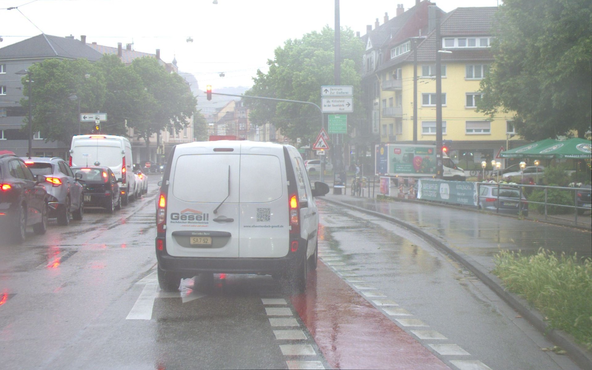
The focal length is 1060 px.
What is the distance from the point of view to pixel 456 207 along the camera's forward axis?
34.0 m

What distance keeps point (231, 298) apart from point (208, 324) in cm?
37

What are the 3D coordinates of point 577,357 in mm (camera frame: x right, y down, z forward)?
(2279, 1403, 8475)

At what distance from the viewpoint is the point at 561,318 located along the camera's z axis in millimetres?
9797

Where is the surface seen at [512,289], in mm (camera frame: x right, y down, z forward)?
(2534, 1250, 12255)

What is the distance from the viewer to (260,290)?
11622 millimetres

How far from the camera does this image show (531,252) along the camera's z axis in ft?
44.3

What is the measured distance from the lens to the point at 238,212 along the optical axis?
1158 cm

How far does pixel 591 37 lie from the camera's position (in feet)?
110

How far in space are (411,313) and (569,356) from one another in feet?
8.78

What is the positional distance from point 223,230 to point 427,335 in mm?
3014

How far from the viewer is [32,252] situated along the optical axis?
1767cm

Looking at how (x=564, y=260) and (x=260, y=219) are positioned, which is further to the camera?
(x=564, y=260)

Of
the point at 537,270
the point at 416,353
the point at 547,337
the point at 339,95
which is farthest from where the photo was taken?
the point at 339,95

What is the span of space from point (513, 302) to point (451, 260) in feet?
17.3

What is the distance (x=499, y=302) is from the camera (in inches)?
471

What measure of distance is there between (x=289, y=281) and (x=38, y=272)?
4159 millimetres

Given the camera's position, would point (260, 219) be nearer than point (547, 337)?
No

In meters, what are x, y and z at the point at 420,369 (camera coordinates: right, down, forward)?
(0.94, 1.39, 7.86)

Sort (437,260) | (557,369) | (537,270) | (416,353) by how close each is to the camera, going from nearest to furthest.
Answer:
1. (557,369)
2. (416,353)
3. (537,270)
4. (437,260)

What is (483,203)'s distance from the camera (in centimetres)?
3146

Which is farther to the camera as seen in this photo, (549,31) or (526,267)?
(549,31)

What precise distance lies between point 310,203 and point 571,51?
23.7m
